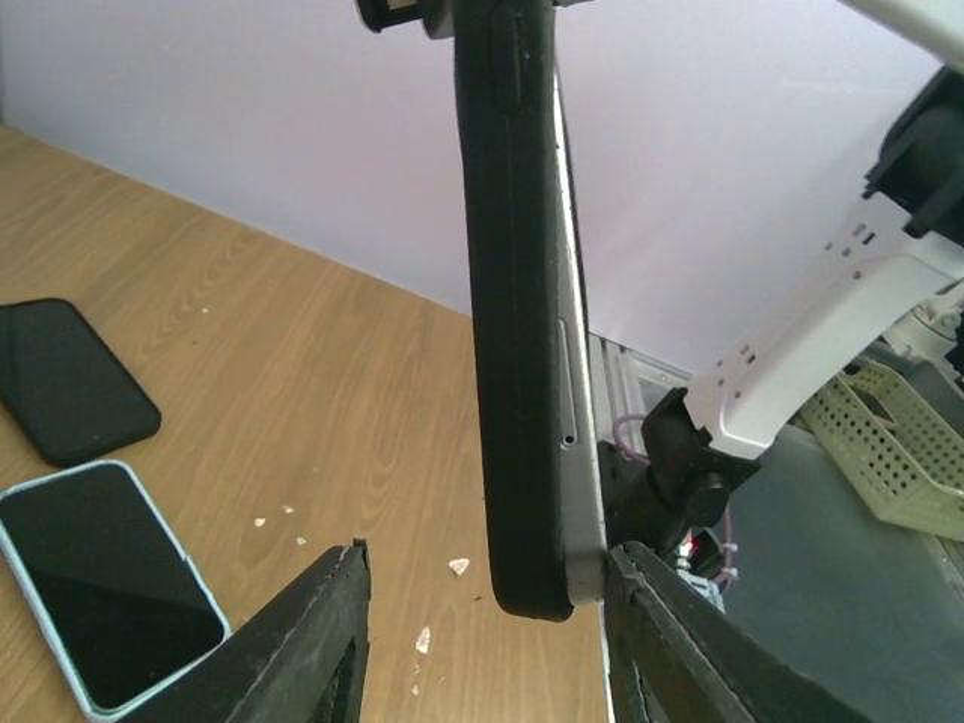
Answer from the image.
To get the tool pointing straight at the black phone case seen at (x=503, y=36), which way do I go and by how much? right: 2 mm / up: 77 mm
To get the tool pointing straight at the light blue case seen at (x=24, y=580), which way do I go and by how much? left: 244 mm / down: 165 mm
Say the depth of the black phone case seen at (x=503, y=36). 69 mm
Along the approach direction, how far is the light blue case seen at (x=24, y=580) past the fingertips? 162 mm
